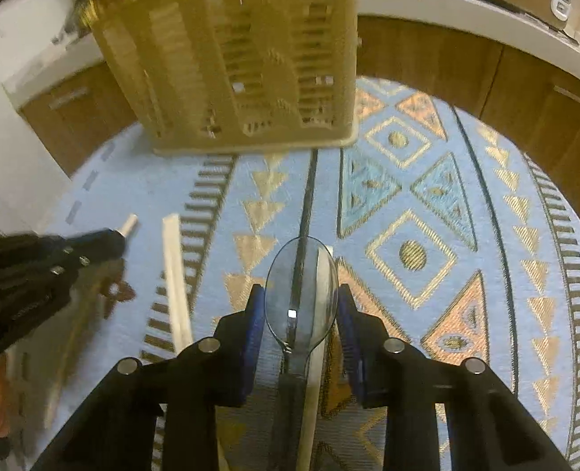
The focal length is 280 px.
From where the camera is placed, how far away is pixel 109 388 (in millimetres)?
56

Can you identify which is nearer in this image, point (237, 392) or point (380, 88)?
point (237, 392)

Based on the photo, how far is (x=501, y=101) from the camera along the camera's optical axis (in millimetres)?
321

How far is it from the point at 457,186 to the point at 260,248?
0.469 ft

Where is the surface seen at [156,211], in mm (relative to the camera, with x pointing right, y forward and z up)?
(-102, 192, 18)

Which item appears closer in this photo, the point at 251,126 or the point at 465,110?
the point at 251,126

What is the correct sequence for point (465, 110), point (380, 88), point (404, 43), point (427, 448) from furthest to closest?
point (465, 110) → point (404, 43) → point (380, 88) → point (427, 448)

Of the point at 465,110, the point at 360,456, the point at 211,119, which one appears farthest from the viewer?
the point at 465,110

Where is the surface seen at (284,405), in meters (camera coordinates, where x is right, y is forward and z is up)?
(-0.004, 0.118, -0.084)

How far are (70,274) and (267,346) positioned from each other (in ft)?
0.355

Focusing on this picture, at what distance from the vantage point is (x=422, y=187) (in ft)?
0.561

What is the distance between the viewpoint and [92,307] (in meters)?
0.157

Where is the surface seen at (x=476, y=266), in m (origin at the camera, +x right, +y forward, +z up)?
(0.112, 0.137, -0.020)

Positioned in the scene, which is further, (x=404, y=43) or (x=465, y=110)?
(x=465, y=110)

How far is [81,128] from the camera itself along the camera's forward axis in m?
0.436

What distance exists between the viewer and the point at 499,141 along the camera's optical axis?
185mm

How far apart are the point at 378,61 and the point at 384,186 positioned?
0.862ft

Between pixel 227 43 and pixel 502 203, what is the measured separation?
0.701ft

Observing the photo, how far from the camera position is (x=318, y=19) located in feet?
0.379

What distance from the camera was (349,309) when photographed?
10.0 cm

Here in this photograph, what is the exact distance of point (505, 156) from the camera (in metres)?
0.176

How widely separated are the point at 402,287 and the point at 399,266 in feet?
0.042

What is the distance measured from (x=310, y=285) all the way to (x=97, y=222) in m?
0.193
